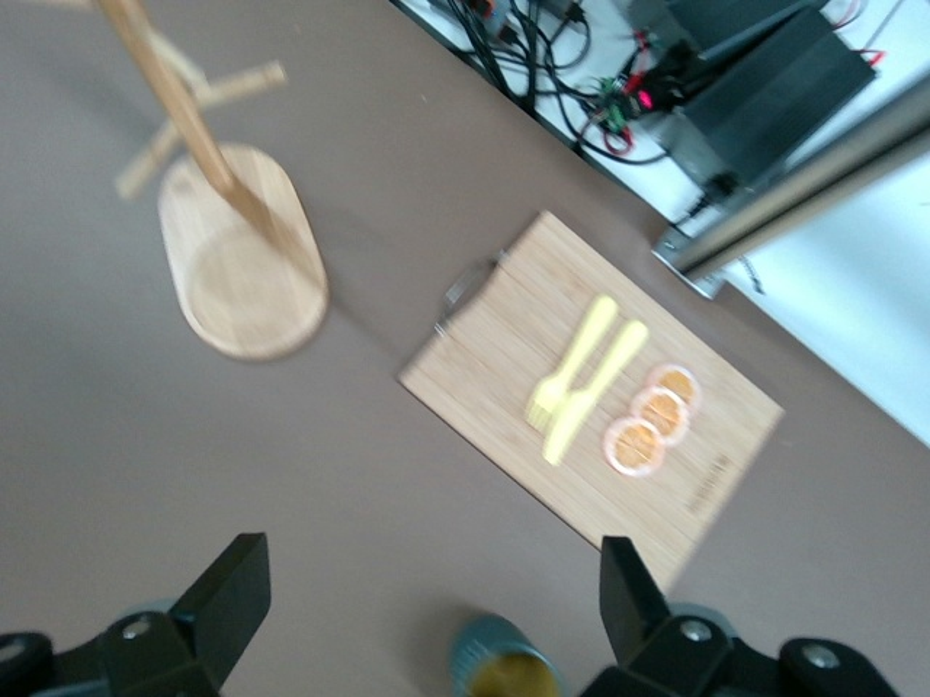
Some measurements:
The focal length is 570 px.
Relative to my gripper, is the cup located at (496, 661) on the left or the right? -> Confirmed: right.
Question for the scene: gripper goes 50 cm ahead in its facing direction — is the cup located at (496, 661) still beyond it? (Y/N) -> N
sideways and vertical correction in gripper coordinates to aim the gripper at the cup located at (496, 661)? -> It's 3.1 cm right and 20.1 cm down.
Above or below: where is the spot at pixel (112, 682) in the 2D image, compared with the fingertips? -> In the 2D image, the spot at pixel (112, 682) is below the fingertips.
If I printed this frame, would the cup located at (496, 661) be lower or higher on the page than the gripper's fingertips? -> In the frame, the cup located at (496, 661) appears lower than the gripper's fingertips.
